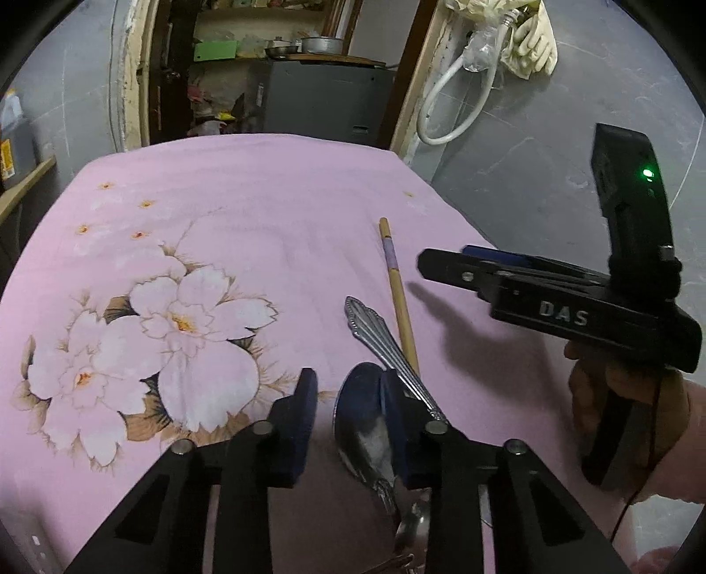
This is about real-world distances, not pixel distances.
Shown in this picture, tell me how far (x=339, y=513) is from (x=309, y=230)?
0.585ft

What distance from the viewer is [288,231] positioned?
7.42 inches

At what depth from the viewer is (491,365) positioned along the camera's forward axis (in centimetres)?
15.4

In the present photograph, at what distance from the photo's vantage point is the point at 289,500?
8.9cm

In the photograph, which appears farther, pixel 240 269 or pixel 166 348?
pixel 240 269

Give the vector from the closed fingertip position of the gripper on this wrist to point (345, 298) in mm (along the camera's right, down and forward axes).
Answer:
(-2, -41, 31)

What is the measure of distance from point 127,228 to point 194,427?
0.17 m

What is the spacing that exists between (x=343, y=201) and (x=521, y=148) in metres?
0.54

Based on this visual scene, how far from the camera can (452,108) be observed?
1.838 feet

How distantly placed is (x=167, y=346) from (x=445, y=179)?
2.653ft

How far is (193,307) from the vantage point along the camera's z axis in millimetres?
133

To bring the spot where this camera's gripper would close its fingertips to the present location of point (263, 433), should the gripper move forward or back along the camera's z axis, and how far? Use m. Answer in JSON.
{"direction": "back", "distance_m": 0.058}

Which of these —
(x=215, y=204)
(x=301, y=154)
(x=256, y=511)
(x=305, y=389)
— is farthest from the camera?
(x=301, y=154)

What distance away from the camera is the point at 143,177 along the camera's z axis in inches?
7.48

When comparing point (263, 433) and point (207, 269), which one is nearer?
point (263, 433)

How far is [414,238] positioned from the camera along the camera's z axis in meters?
0.22

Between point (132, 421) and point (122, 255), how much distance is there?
11.8 centimetres

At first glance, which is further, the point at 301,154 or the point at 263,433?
the point at 301,154

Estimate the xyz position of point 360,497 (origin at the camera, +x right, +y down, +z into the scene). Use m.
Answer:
(0.005, 0.080, 0.095)

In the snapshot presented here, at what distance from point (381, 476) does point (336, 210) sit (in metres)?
0.20

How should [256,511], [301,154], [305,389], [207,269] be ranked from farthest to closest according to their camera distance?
[301,154]
[207,269]
[305,389]
[256,511]

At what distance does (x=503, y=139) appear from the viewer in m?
0.49

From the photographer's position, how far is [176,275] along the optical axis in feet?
0.47

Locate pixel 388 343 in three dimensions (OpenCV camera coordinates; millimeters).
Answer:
(21, 19, 145)

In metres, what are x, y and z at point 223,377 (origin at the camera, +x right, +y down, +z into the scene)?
(-0.059, 0.032, 0.115)

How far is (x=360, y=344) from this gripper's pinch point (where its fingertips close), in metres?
0.02

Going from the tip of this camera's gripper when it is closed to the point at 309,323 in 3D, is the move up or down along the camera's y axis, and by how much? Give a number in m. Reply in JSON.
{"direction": "up", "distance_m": 0.027}
